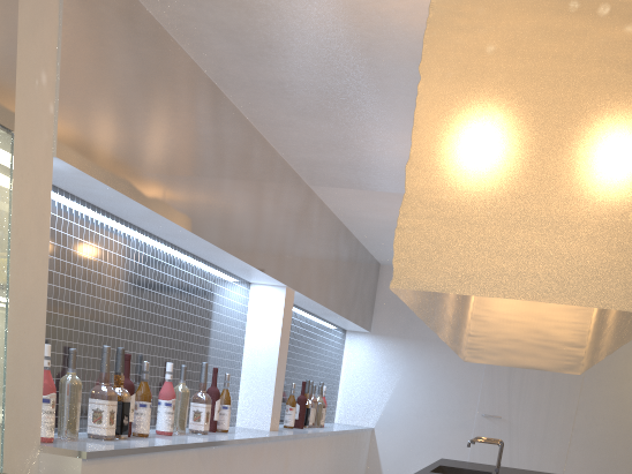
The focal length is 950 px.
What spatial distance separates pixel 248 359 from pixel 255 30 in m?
1.44

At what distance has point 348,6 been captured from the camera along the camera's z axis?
2.04m

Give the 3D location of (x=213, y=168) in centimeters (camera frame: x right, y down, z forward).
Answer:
(-25, -15, 262)

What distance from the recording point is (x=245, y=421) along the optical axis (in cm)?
341

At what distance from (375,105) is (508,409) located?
9.39 ft

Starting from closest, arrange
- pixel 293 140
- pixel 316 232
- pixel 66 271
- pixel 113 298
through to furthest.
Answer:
pixel 66 271 → pixel 113 298 → pixel 293 140 → pixel 316 232

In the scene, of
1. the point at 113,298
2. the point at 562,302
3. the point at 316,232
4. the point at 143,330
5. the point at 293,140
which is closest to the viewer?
the point at 562,302

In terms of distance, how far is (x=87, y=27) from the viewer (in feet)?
6.29

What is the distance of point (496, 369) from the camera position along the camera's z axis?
5.15m

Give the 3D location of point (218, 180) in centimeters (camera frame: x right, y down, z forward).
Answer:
(-24, -13, 266)

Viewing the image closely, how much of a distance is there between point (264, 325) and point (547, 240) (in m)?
1.89

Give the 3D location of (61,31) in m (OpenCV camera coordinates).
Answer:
(-0.41, -0.30, 1.83)

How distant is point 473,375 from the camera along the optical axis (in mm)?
5170

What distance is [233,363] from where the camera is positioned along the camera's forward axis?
3340 mm

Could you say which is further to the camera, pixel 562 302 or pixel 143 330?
pixel 143 330

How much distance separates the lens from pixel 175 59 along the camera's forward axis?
2.34m

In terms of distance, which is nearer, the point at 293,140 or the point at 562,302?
the point at 562,302

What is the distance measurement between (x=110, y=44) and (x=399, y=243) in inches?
26.8

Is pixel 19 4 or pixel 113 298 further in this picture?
pixel 113 298

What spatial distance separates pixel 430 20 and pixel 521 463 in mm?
3697

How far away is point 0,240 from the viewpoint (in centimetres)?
160

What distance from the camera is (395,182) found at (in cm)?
341

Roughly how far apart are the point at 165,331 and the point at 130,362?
244 mm
